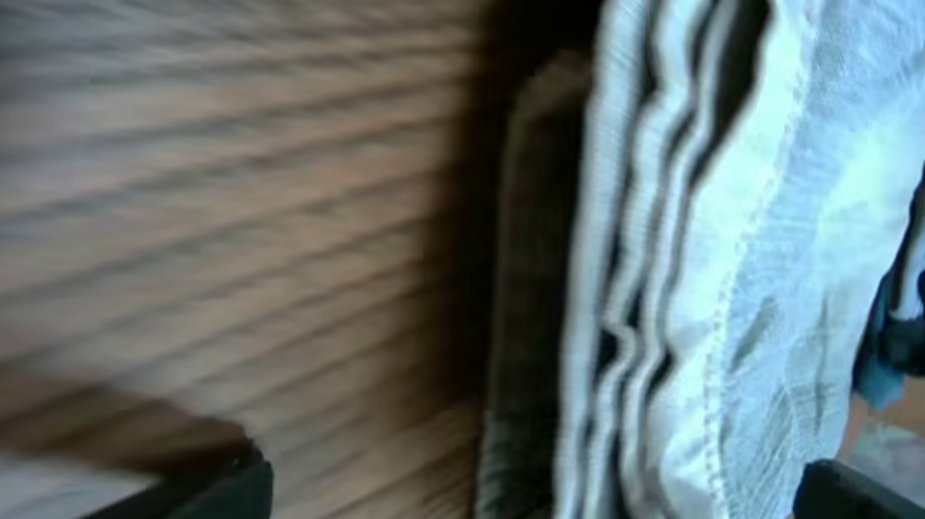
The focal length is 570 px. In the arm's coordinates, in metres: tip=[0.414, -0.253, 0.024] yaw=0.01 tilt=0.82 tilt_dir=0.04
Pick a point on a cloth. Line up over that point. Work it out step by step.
Cloth: pixel (787, 214)
Spot straight below the gripper: (408, 391)
Error right in the picture ≈ 0.100 m
Error up in the picture ≈ 0.023 m
Picture right, in the arm's axes = (cos(yaw), sin(yaw)) = (cos(0.01), sin(0.01)) = (1.000, 0.010)
Picture up, in the arm's axes = (-sin(yaw), cos(yaw)) = (-0.010, 1.000)
Move = error right × picture right + error up × picture up = 0.100 × (1.000, 0.010) + 0.023 × (-0.010, 1.000) = (0.100, 0.024) m
New position = tip + move = (0.414, -0.253) + (0.100, 0.024) = (0.514, -0.229) m
Length of the move = √(0.100² + 0.024²) = 0.103 m
Lined up before the move (within 0.02 m)? 0.103 ≥ 0.02, so no
